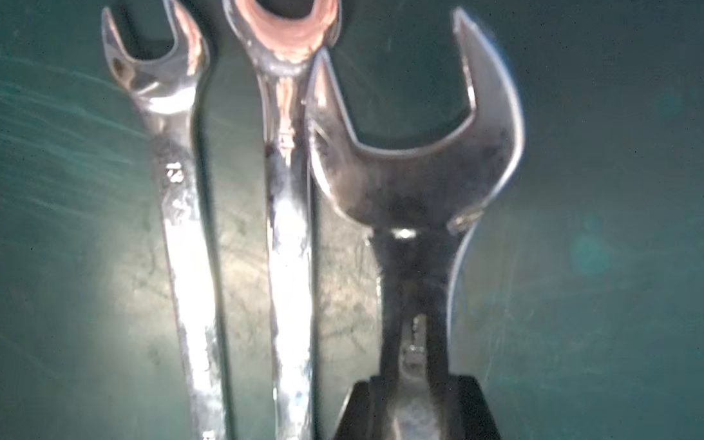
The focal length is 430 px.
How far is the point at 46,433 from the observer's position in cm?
16.4

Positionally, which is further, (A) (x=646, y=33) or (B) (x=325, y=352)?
(B) (x=325, y=352)

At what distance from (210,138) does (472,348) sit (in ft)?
0.320

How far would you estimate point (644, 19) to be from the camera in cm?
9.7

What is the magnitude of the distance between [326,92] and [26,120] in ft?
0.265

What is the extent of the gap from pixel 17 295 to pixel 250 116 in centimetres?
9.1

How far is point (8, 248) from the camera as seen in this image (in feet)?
0.450

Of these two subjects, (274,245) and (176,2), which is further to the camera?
(274,245)

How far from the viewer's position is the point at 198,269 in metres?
0.134

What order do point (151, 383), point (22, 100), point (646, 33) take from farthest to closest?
point (151, 383)
point (22, 100)
point (646, 33)

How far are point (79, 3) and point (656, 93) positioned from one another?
147 mm

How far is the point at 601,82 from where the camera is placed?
10.4cm

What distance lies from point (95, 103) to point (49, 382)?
3.57 inches

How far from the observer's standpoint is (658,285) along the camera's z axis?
0.124m

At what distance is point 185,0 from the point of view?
0.349 ft

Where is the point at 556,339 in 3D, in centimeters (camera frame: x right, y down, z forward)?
(6.5, 3.4, 13.4)

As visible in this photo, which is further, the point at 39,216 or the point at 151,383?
the point at 151,383

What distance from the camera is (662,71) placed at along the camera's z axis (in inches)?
4.00

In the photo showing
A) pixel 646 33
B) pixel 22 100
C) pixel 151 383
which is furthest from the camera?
pixel 151 383

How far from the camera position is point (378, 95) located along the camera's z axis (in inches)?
4.35

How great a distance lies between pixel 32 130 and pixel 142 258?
0.042 m

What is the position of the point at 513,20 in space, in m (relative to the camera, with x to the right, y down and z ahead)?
(0.040, -0.046, 0.100)

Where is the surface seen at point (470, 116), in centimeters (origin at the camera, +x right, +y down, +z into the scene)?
(3.2, -2.6, 11.0)
